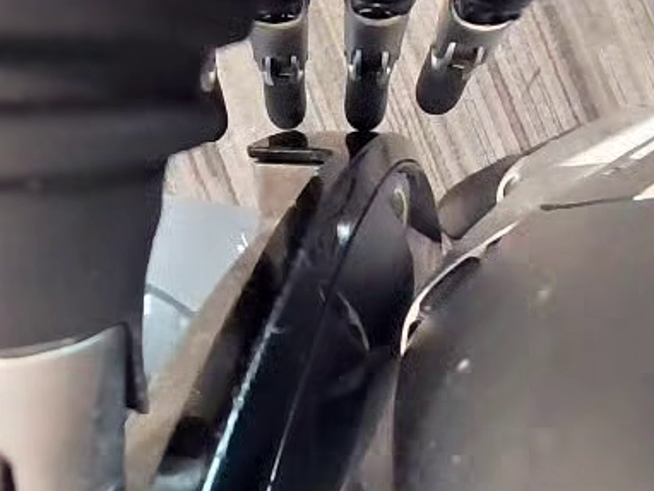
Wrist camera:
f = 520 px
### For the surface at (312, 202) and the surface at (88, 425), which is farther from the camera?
The surface at (312, 202).

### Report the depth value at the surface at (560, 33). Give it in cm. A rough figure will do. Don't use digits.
Fifty-seven centimetres.

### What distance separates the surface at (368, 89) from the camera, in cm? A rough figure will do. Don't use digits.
Sixteen centimetres.

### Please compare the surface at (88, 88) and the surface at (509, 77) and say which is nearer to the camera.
The surface at (88, 88).

